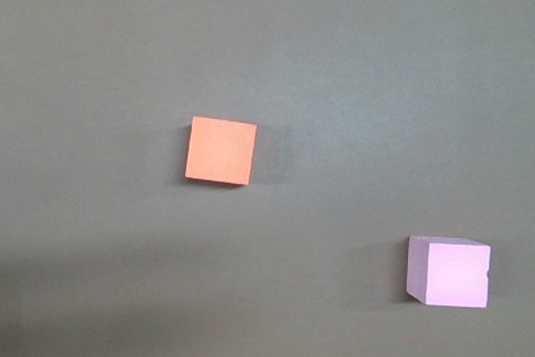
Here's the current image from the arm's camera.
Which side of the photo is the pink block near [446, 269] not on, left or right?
left

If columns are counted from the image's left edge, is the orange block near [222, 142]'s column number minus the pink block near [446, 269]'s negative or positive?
negative

